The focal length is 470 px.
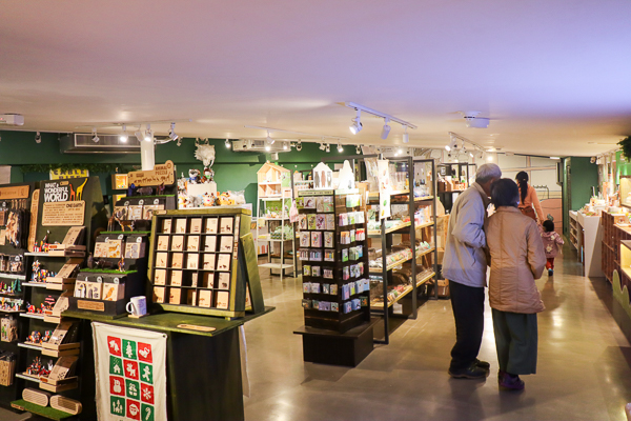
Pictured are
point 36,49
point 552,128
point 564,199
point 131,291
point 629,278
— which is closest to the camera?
point 36,49

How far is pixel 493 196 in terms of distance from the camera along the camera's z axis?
4055 mm

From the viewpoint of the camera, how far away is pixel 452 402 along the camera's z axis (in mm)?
3900

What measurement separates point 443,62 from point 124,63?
2256mm

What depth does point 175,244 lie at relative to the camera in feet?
11.7

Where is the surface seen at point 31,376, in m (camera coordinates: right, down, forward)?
(-2.47, 1.44, 4.11)

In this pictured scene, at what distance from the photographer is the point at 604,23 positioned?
243 centimetres

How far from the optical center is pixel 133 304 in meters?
3.47

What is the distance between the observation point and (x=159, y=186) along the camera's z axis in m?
3.83

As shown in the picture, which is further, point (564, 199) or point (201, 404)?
point (564, 199)

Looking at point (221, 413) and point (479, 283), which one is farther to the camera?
point (479, 283)

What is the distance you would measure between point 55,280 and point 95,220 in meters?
0.59

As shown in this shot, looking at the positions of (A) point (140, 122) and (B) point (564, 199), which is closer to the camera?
(A) point (140, 122)

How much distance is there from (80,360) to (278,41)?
9.91ft

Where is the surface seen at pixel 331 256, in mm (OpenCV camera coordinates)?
(164, 460, 4758)

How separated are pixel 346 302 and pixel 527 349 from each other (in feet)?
5.71

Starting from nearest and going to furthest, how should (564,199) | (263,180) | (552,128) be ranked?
(552,128), (263,180), (564,199)

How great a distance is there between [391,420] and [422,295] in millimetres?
4227

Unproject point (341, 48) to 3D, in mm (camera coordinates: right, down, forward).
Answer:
(164, -1025, 3004)

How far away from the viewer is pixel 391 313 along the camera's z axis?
21.9 feet

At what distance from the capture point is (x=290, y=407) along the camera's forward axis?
3910 millimetres

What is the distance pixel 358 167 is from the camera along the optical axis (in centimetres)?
602

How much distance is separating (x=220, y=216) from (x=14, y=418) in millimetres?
2633
